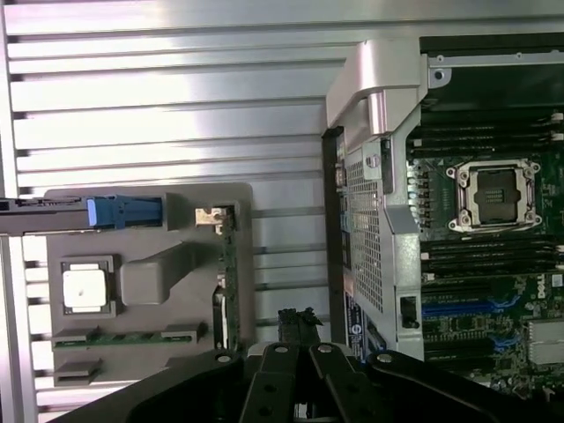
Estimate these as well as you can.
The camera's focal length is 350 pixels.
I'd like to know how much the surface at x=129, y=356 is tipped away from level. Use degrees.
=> 1°
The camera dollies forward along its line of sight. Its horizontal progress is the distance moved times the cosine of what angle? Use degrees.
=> 89°
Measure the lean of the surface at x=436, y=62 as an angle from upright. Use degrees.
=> 79°
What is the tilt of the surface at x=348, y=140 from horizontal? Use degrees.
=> 86°
